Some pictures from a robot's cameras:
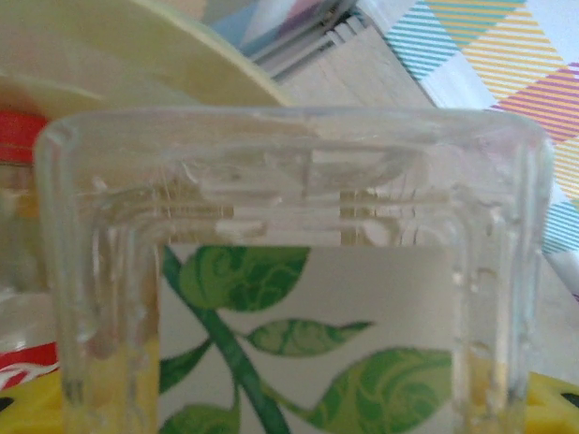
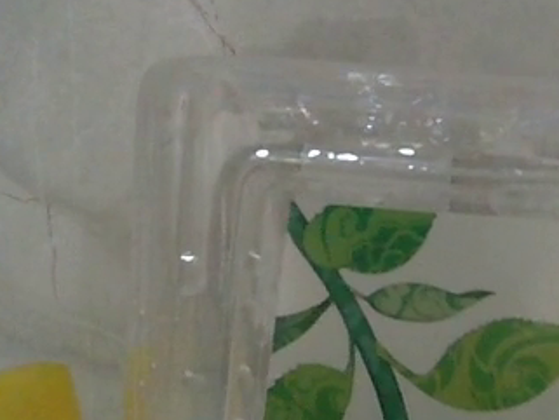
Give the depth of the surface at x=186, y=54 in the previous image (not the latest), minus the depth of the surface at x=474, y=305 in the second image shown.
44 mm
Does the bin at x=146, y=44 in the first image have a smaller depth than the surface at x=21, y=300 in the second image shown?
Yes
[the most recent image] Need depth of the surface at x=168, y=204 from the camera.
About 120 mm
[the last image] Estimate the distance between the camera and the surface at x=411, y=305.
About 60 mm
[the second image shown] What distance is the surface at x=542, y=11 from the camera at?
About 110 mm
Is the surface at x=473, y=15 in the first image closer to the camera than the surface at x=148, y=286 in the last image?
No
